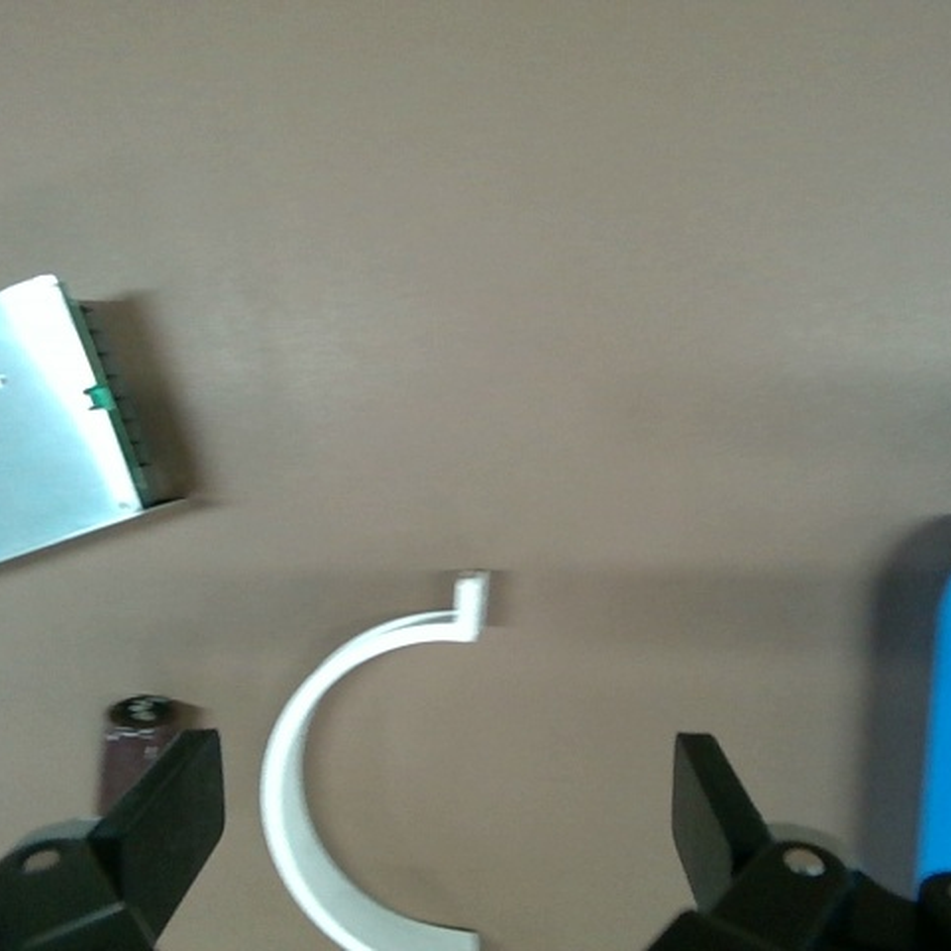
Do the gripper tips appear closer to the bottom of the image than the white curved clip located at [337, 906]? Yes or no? No.
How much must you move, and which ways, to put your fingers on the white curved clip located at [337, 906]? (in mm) Left: 60 mm / down: 140 mm / forward: 162 mm.
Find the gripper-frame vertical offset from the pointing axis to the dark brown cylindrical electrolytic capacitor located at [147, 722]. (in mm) Down: 56 mm.
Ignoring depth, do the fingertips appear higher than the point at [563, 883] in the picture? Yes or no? Yes.
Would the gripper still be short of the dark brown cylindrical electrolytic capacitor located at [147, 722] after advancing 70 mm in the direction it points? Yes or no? Yes.
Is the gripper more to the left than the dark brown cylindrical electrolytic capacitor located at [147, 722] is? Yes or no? No.
